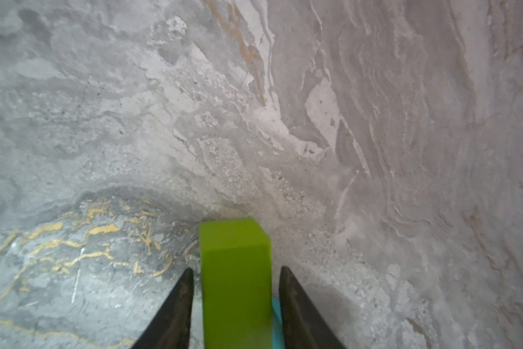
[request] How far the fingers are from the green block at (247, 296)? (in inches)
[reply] 0.7 inches
